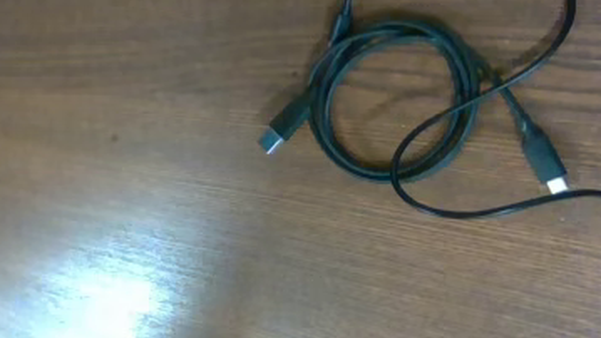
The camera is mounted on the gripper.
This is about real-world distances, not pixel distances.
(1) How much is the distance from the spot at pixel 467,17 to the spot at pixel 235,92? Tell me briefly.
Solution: About 14.3 cm apart.
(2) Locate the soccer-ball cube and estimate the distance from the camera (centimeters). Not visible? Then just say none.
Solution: none
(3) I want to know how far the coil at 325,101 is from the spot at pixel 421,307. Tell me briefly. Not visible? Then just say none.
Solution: Straight line: 13.2 cm.
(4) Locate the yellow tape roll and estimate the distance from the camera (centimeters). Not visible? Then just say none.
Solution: none
